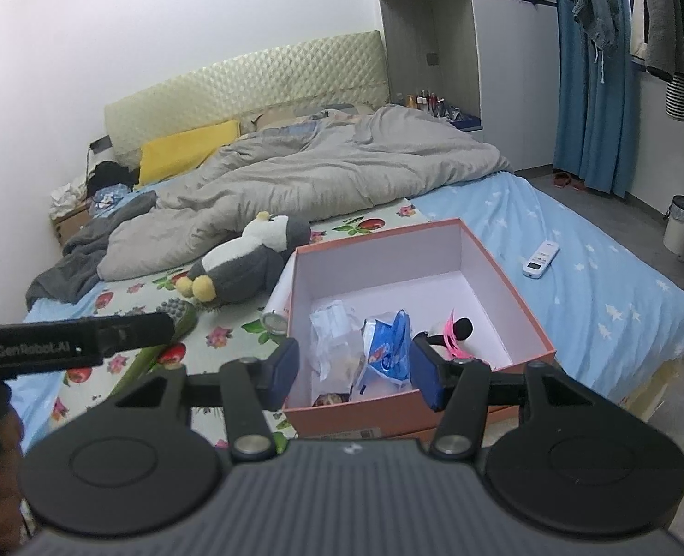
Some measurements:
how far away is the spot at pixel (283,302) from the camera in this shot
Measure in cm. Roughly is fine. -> Roughly 60 cm
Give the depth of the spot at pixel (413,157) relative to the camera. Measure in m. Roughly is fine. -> Roughly 1.00 m
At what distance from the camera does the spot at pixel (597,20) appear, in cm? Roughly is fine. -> Roughly 73 cm
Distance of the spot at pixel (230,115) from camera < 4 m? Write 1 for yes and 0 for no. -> 1
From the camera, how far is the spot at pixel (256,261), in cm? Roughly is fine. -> Roughly 66 cm
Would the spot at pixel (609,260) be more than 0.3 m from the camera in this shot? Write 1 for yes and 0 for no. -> 1
